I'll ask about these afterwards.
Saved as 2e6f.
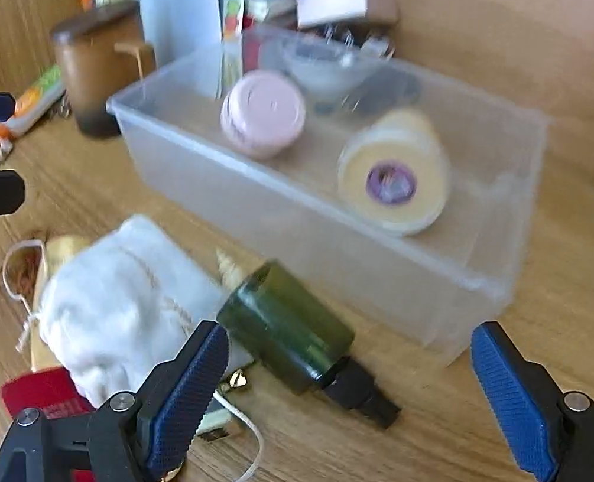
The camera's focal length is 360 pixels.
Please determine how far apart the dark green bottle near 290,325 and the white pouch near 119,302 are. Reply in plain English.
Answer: Straight-line distance, the dark green bottle near 290,325 to the white pouch near 119,302: 7.5 cm.
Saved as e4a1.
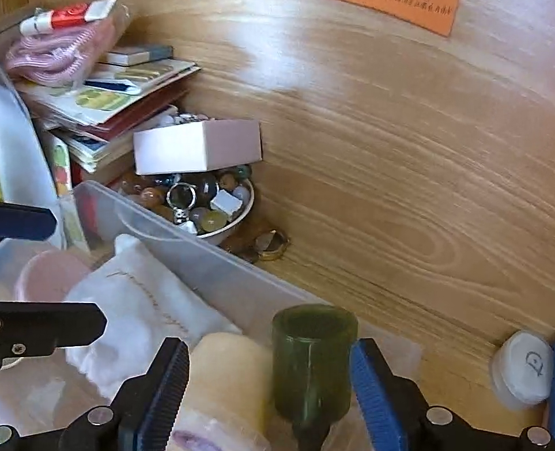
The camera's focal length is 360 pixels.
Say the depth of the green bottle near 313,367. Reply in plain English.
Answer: The depth at the green bottle near 313,367 is 15.0 cm.
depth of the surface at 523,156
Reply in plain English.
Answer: From the lens, the surface at 523,156 is about 18.7 cm away.
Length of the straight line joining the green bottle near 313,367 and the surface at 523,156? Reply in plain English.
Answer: The segment joining the green bottle near 313,367 and the surface at 523,156 has a length of 18.4 cm.
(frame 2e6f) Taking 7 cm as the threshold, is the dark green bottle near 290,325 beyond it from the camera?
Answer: yes
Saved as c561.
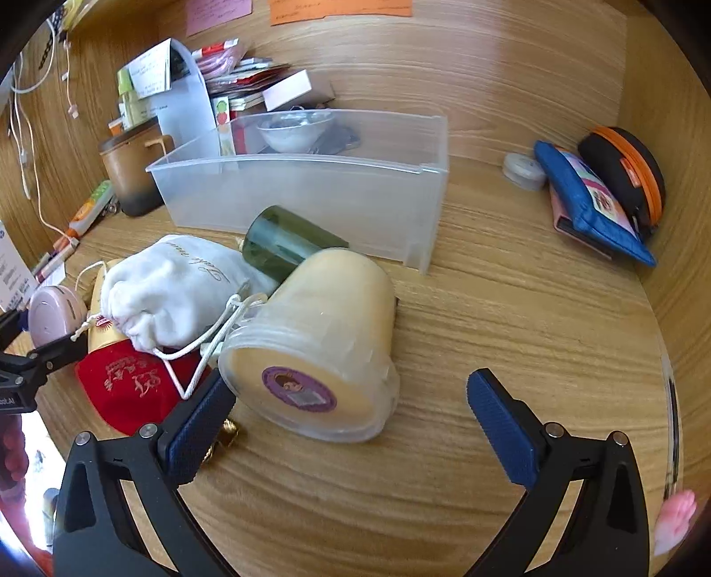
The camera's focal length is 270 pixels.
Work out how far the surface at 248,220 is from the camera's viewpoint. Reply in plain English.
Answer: The depth at the surface at 248,220 is 20.4 cm.
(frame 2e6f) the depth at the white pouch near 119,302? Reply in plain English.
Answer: The z-distance from the camera to the white pouch near 119,302 is 14.2 cm.
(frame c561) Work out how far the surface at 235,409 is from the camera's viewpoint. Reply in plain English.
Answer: The distance from the camera to the surface at 235,409 is 12.2 cm.
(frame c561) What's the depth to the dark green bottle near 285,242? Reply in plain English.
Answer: The camera is separated from the dark green bottle near 285,242 by 14.2 cm.
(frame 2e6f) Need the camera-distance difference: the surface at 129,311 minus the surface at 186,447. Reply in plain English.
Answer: Relative to the camera, the surface at 129,311 is deeper than the surface at 186,447 by 6.6 cm.
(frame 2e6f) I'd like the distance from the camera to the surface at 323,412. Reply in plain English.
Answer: From the lens, the surface at 323,412 is about 16.4 cm away.
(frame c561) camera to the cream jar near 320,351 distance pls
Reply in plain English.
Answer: The cream jar near 320,351 has a depth from the camera of 7.2 cm.
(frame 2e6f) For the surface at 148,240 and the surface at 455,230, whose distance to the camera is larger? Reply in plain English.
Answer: Between the surface at 148,240 and the surface at 455,230, the one lying at greater depth is the surface at 455,230.
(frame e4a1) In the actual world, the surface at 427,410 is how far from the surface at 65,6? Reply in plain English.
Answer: The real-world distance between the surface at 427,410 and the surface at 65,6 is approximately 45.4 cm.
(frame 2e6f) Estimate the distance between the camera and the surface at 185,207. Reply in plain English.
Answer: Seen from the camera, the surface at 185,207 lies at a depth of 24.4 cm.
